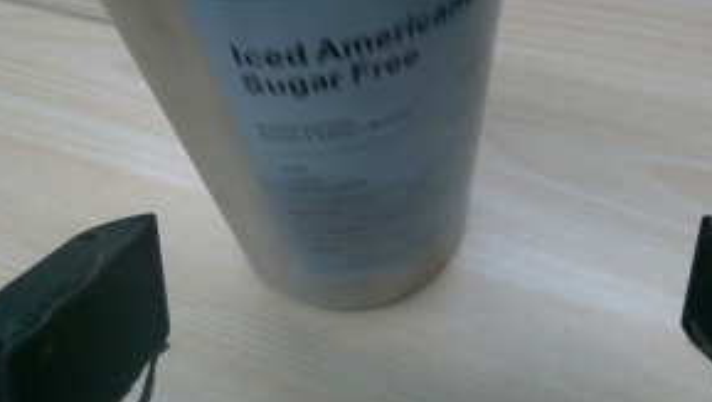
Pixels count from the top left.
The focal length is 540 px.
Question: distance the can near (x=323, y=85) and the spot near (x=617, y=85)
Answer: roughly 179mm

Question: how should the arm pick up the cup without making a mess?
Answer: Grip it gently around the sides and keep it upright, in case there's liquid in it.

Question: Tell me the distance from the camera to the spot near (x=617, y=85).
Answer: roughly 230mm

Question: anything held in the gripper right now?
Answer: No, the jaws are open and nothing is between them in their grip.

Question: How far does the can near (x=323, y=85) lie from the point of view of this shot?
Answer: roughly 102mm

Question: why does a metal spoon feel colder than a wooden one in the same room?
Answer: Metal conducts heat away from your hand faster than wood does.

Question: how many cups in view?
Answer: Just one.

